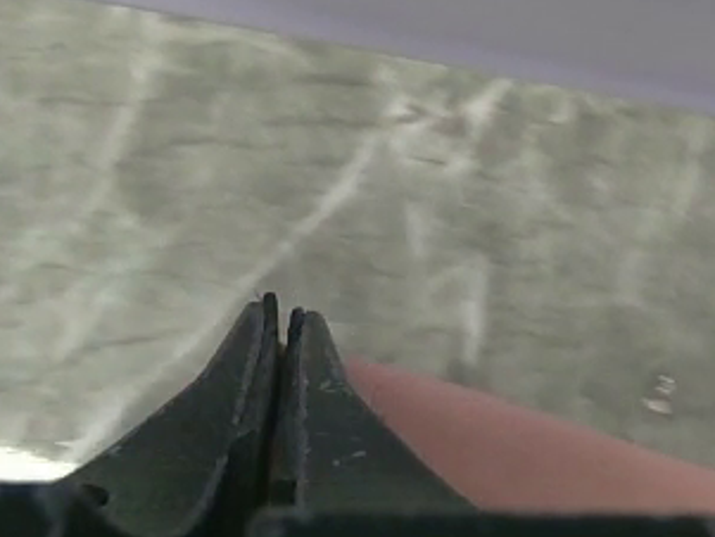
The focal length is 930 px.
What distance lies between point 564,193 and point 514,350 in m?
0.051

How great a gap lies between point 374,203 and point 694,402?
4.38 inches

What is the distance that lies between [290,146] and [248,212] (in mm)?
24

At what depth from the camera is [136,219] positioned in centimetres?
25.1

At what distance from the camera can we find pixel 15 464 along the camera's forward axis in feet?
0.762

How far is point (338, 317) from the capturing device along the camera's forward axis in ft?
0.849

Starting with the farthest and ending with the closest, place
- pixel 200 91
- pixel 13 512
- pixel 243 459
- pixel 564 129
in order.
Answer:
pixel 564 129 → pixel 200 91 → pixel 243 459 → pixel 13 512

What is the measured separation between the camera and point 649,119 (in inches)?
11.59

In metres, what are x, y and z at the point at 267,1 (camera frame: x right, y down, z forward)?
(-0.027, -0.080, 0.272)

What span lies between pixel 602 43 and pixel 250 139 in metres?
0.114

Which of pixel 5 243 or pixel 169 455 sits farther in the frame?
pixel 5 243

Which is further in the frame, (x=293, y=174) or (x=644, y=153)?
(x=644, y=153)

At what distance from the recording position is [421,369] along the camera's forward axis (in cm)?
26.1

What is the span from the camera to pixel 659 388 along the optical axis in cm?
27.6

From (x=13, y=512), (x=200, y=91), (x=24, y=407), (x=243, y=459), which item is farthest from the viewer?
(x=200, y=91)

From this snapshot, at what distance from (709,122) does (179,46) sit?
0.169m

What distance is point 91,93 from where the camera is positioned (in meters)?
0.255

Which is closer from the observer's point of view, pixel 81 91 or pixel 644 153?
pixel 81 91

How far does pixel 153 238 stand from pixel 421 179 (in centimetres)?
7.9

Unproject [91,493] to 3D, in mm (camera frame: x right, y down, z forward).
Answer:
(-21, 18, 74)

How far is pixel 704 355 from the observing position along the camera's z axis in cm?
28.2

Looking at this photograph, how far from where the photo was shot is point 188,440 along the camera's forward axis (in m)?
0.091

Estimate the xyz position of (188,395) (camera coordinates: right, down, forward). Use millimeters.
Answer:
(-19, 14, 105)
